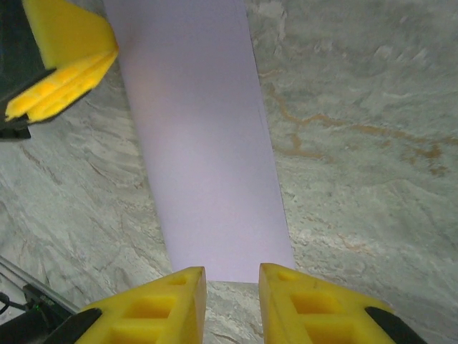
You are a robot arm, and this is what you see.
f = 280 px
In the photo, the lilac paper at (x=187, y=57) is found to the left of the gripper.
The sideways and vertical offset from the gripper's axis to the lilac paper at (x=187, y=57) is 2 cm to the left and 6 cm up.
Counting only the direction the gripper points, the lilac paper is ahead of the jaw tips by 10 cm.
